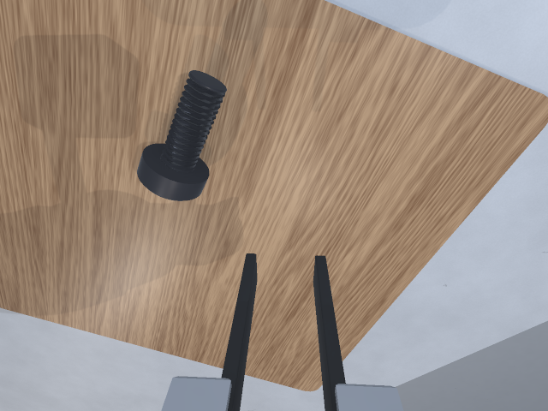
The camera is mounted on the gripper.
The lateral correction needed for the bolt is to the left.
The lateral correction needed for the spot at pixel (135, 127) is to the left.
The lateral correction needed for the spot at pixel (485, 257) is to the right.
